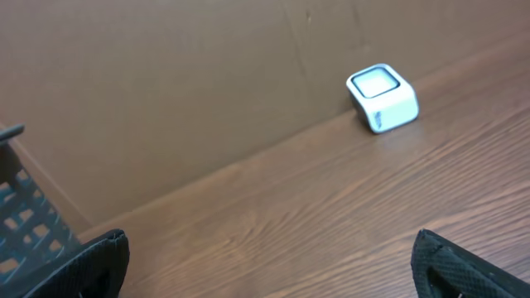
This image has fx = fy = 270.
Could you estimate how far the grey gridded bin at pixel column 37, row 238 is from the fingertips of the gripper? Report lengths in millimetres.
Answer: Close to 253 millimetres.
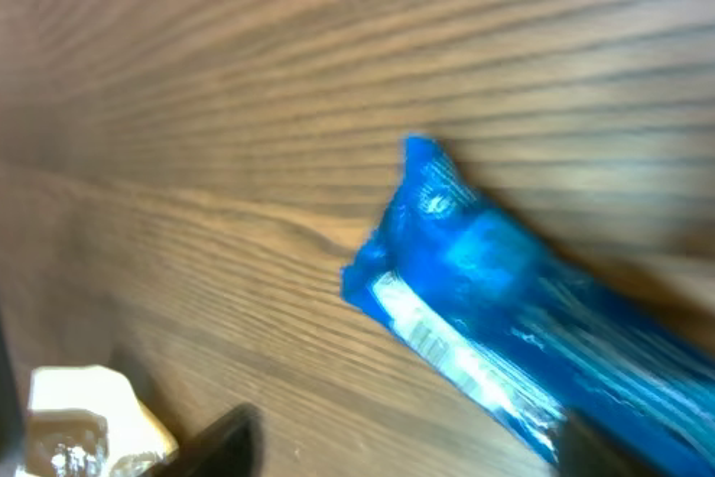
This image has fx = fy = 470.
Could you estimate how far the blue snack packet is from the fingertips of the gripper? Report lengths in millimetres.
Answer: Close to 46 millimetres.
